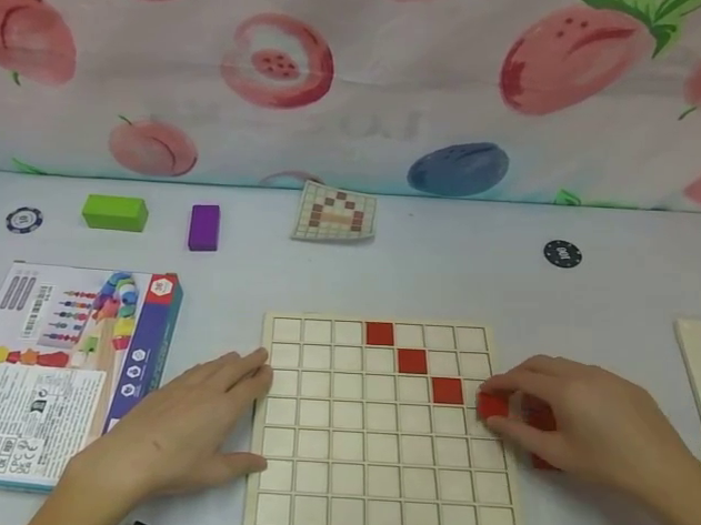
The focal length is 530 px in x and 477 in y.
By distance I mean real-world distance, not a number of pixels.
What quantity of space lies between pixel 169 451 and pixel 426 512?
0.219 m

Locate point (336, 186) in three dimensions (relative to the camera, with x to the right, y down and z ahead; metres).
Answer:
(-0.018, -0.097, 0.621)

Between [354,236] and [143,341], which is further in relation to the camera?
[354,236]

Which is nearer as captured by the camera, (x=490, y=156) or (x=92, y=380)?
(x=92, y=380)

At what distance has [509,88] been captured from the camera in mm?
481

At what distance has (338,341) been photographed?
0.512 m

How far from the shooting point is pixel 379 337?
51.9 cm

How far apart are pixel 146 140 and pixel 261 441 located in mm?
355

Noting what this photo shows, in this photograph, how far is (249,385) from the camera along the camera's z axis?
0.445m

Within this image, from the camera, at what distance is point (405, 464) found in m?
0.449

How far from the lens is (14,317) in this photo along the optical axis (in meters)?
0.456

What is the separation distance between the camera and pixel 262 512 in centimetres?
41.2

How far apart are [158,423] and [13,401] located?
6.29 inches

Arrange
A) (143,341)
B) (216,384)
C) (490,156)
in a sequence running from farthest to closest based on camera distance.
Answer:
(490,156)
(143,341)
(216,384)

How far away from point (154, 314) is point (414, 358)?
24.8 cm

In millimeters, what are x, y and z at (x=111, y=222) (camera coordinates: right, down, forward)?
(-260, -49, 558)

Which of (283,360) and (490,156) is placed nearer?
(283,360)

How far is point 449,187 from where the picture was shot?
0.616 metres

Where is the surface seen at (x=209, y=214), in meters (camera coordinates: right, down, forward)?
(-0.157, -0.059, 0.582)

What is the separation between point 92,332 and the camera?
0.456 m

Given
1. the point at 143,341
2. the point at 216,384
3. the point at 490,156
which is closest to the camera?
the point at 216,384

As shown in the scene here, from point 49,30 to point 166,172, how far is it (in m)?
0.198

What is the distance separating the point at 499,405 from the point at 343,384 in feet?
0.447
